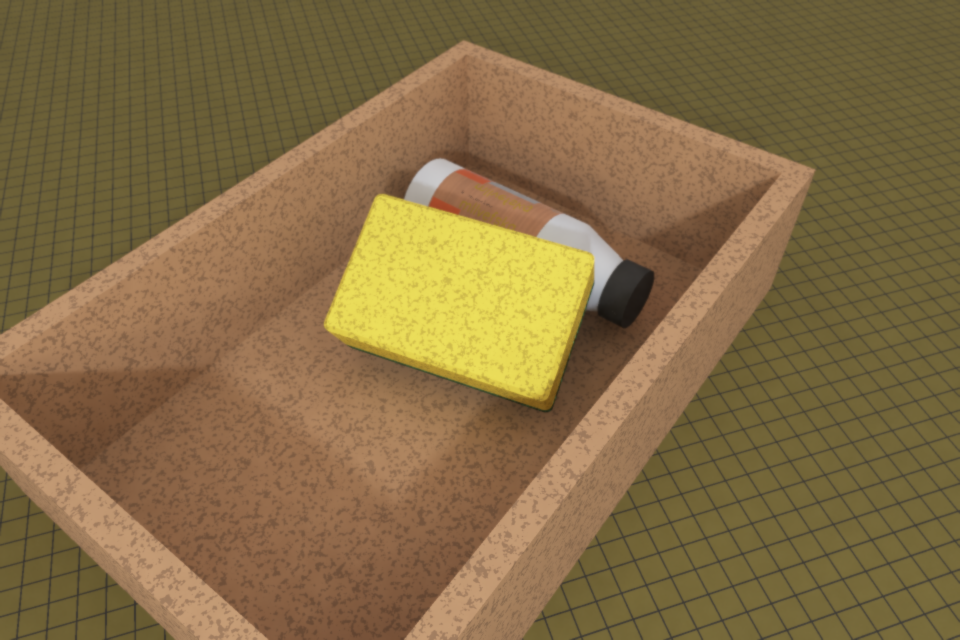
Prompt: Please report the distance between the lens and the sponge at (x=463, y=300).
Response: Around 0.321 m.

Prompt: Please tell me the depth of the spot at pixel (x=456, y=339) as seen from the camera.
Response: Around 0.317 m.

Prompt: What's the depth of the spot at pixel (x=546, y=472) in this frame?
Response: Around 0.238 m.

